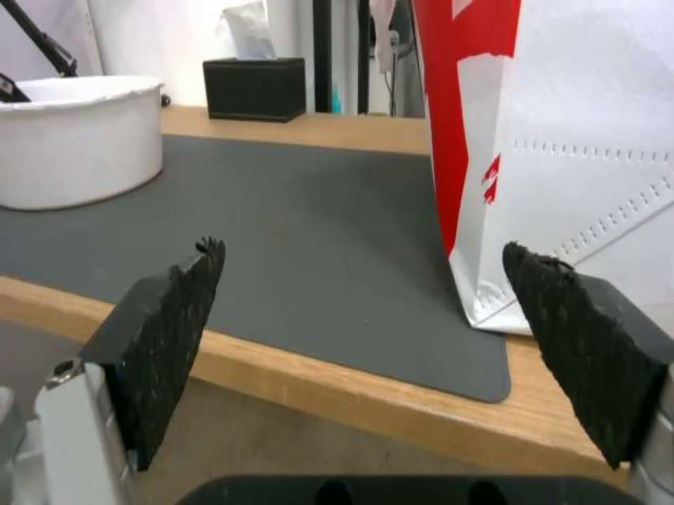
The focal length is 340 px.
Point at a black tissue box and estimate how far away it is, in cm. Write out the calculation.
Pixel: (258, 90)
Opposite edges: (207, 91), (305, 89)
Size in pixels = √((305 − 207)² + (91 − 89)²) = 98 px
Physical size ≈ 22.7 cm
Depth = focal length × physical size / size in pixels = 340 × 22.7 / 98 = 78.8 cm
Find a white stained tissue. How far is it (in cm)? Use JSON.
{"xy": [246, 19], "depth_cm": 72.2}
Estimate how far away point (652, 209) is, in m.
0.182
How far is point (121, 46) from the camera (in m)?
0.969
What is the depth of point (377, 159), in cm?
53.1
